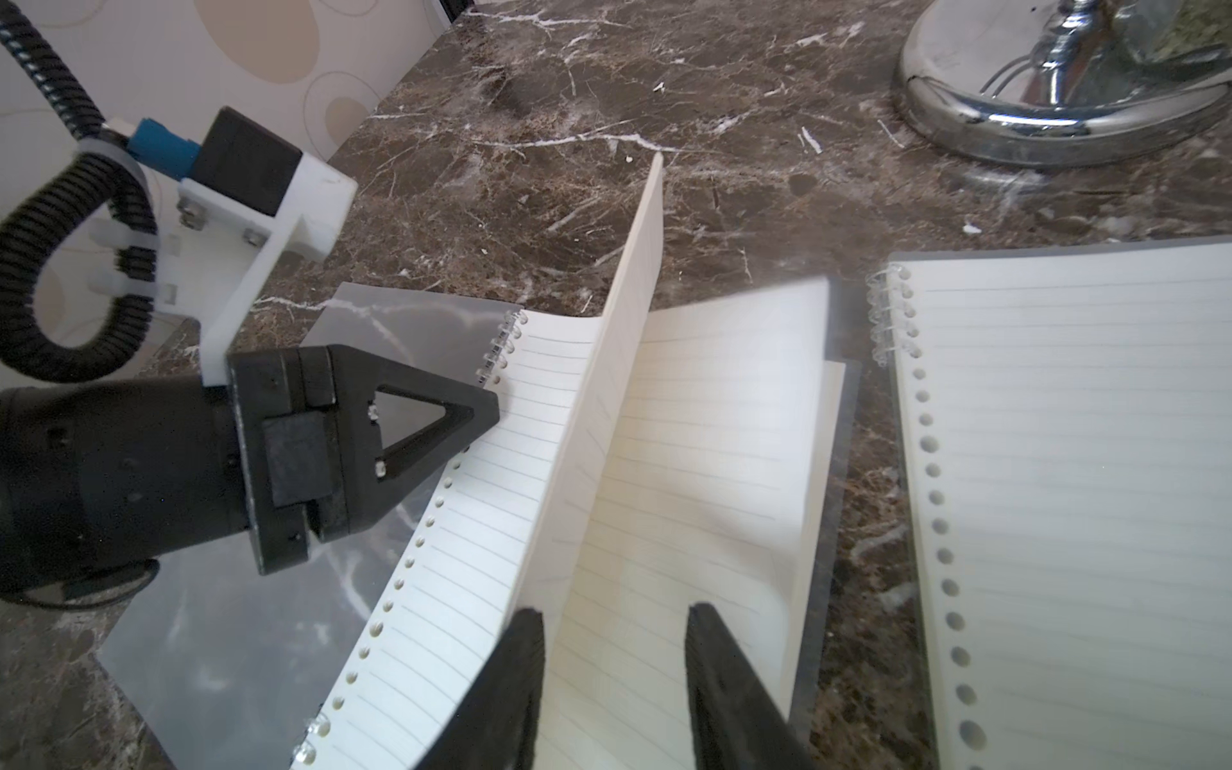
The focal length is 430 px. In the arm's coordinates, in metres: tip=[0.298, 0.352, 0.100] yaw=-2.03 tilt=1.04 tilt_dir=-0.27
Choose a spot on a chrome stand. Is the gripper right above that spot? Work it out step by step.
Chrome stand: at (1037, 84)
Spot straight below the gripper: (683, 643)
Error right in the picture ≈ 0.193 m
Error up in the picture ≈ 0.217 m
Picture right, in the arm's axes = (cos(yaw), sin(yaw)) = (cos(-2.03), sin(-2.03)) = (-0.443, -0.896)
Picture up, in the arm's axes = (-sin(yaw), cos(yaw)) = (0.896, -0.443)
Move = error right × picture right + error up × picture up = 0.193 × (-0.443, -0.896) + 0.217 × (0.896, -0.443) = (0.109, -0.269) m
Goal = tip + move = (0.298, 0.352) + (0.109, -0.269) = (0.407, 0.083) m
Distance to move = √(0.109² + (-0.269)²) = 0.290 m
Lined up (within 0.02 m)? 0.290 ≥ 0.02, so no
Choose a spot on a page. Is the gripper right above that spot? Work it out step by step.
Page: at (1067, 386)
Spot straight below the gripper: (683, 643)
Error right in the picture ≈ 0.152 m
Error up in the picture ≈ 0.077 m
Picture right, in the arm's axes = (cos(yaw), sin(yaw)) = (cos(-2.03), sin(-2.03)) = (-0.443, -0.896)
Picture up, in the arm's axes = (-sin(yaw), cos(yaw)) = (0.896, -0.443)
Move = error right × picture right + error up × picture up = 0.152 × (-0.443, -0.896) + 0.077 × (0.896, -0.443) = (0.002, -0.170) m
Goal = tip + move = (0.298, 0.352) + (0.002, -0.170) = (0.300, 0.182) m
Distance to move = √(0.002² + (-0.170)²) = 0.170 m
Lined up (within 0.02 m)? 0.170 ≥ 0.02, so no
